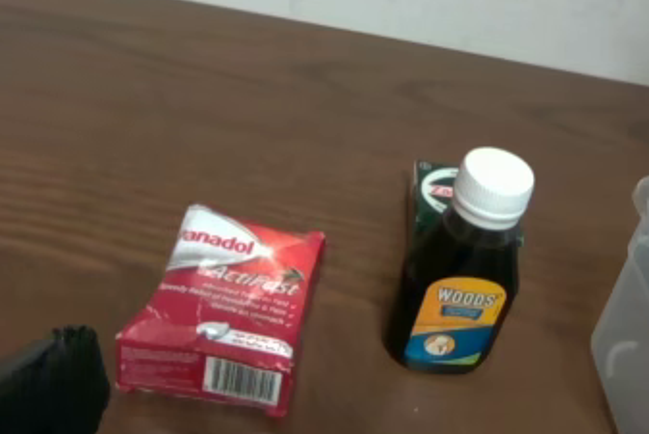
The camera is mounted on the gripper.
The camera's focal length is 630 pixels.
width of the white cap:
29 millimeters.
the white cap depth from viewpoint:
245 millimeters.
the dark bottle width:
48 millimeters.
measured distance the dark bottle seen at (461, 267) to the red-and-white Panadol box seen at (208, 344):
105 millimeters.
